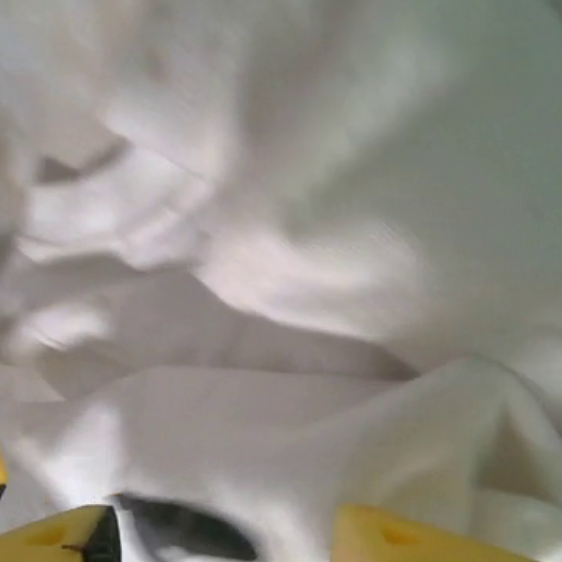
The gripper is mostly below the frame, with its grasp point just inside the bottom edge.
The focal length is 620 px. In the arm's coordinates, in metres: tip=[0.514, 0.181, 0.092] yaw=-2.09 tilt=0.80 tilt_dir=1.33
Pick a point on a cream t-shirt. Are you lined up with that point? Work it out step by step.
Cream t-shirt: pixel (345, 158)
Going straight down, the gripper lands at: (458, 316)
Error right in the image ≈ -0.033 m
Error up in the image ≈ 0.028 m
Image right, in the arm's axes = (cos(yaw), sin(yaw)) = (cos(-2.09), sin(-2.09)) = (-0.496, -0.868)
Image up, in the arm's axes = (-sin(yaw), cos(yaw)) = (0.868, -0.496)
Move = error right × image right + error up × image up = -0.033 × (-0.496, -0.868) + 0.028 × (0.868, -0.496) = (0.041, 0.015) m
New position = tip + move = (0.514, 0.181) + (0.041, 0.015) = (0.555, 0.196) m
Distance to move = √(0.041² + 0.015²) = 0.044 m
Lined up (within 0.02 m)? 0.044 ≥ 0.02, so no
